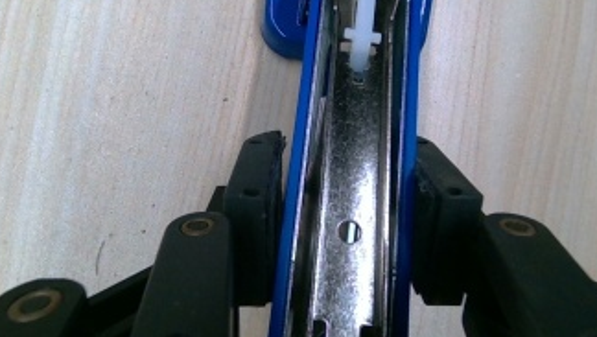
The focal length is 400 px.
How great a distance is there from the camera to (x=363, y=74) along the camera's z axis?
0.084 meters

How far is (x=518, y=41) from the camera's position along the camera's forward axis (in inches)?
5.08

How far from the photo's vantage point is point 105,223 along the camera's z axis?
116 millimetres

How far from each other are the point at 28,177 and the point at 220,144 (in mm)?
55

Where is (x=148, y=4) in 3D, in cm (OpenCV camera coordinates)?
(-4.6, -5.0, 12.2)

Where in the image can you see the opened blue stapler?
(360, 174)

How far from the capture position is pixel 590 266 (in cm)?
12.4

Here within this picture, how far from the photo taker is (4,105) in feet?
0.382

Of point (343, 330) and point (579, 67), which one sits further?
point (579, 67)

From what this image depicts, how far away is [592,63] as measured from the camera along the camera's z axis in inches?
5.13

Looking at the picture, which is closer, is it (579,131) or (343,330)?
(343,330)

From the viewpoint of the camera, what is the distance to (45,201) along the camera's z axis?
115 millimetres

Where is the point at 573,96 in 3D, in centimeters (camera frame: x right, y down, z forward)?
(9.1, -2.4, 12.9)

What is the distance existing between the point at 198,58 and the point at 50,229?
6.5 centimetres

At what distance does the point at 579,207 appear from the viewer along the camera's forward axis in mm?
125

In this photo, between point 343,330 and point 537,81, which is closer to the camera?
point 343,330

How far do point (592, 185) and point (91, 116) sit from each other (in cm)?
15.7

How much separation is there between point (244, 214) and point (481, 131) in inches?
3.52
